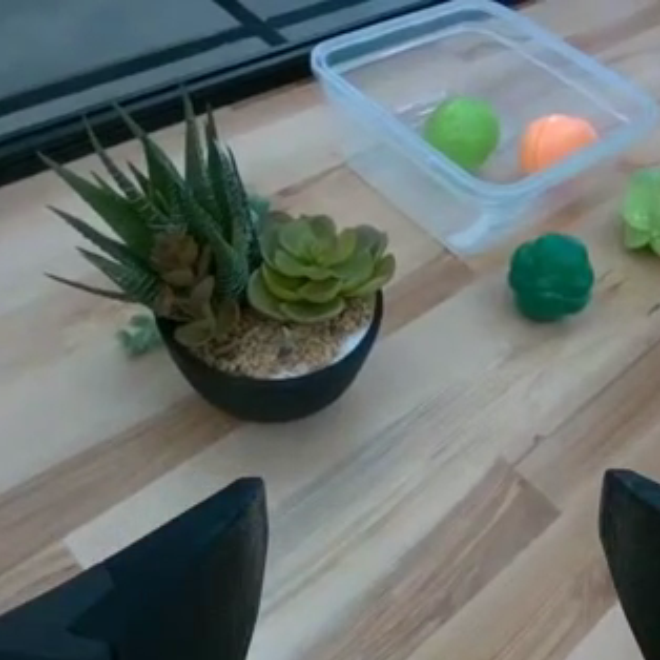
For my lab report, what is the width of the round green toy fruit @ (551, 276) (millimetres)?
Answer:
That'd be about 43 mm.
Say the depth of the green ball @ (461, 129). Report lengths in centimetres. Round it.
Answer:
I'd estimate 44 cm.
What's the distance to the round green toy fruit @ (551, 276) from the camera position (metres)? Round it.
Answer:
The round green toy fruit @ (551, 276) sits about 0.37 m away.
